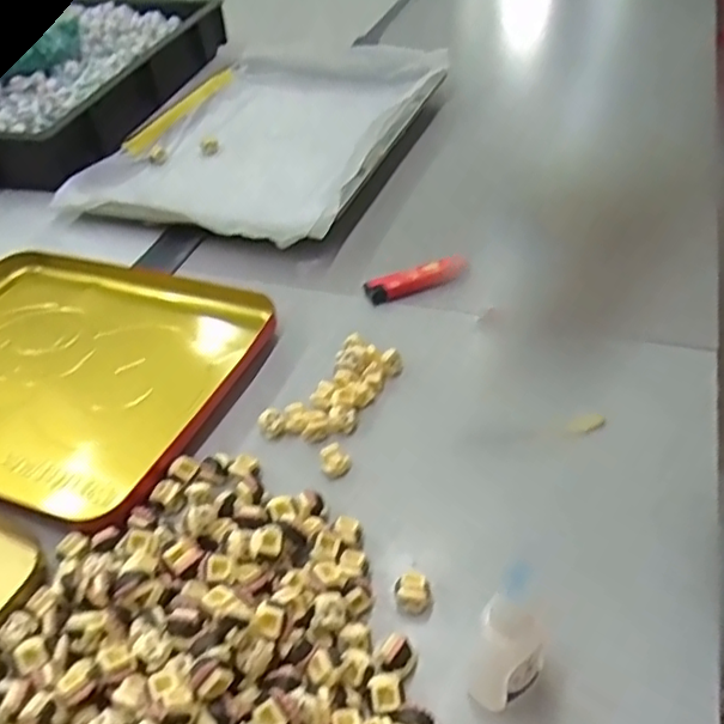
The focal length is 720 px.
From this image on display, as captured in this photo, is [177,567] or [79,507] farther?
[79,507]

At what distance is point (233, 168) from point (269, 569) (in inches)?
17.67

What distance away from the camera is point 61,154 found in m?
0.655

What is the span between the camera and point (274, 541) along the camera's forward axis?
33.8 cm

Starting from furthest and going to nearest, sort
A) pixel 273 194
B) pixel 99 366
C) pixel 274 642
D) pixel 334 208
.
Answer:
pixel 273 194, pixel 334 208, pixel 99 366, pixel 274 642

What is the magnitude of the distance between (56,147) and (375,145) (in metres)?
0.289

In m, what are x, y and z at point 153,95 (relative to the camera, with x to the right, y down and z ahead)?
(-0.227, -0.292, 0.784)

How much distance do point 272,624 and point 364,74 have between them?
0.682 metres

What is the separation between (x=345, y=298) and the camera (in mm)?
521

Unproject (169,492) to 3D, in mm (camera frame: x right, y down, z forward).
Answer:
(-103, 70, 386)

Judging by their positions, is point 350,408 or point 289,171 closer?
point 350,408

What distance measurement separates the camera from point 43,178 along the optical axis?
2.149ft

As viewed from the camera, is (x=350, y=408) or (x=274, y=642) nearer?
(x=274, y=642)

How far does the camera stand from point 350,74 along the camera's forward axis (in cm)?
83.1

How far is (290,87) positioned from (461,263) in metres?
0.420

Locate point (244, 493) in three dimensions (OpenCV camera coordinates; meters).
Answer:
(-0.062, 0.069, 0.381)

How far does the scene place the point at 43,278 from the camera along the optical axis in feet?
1.798

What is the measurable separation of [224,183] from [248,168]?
33 millimetres

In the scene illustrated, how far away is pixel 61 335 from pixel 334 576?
0.294 metres

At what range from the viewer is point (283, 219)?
1.864 ft

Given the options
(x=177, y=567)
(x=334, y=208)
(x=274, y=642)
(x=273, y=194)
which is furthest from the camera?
(x=273, y=194)

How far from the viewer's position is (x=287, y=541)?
0.352 metres

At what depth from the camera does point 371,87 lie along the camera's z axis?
2.575ft
